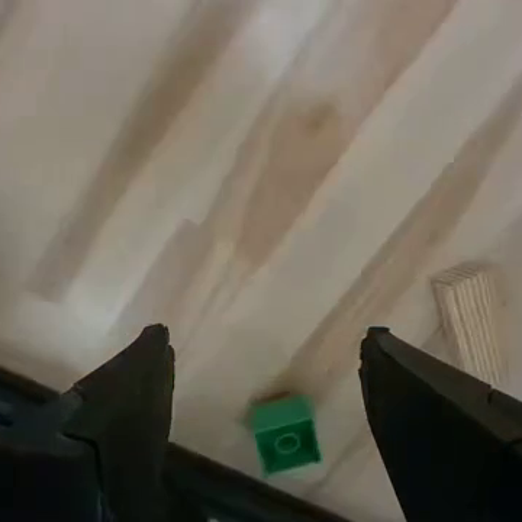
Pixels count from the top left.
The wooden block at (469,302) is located 166 millimeters from the end effector's fingertips.
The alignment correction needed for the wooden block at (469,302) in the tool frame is 111 millimeters right and 41 millimeters down.
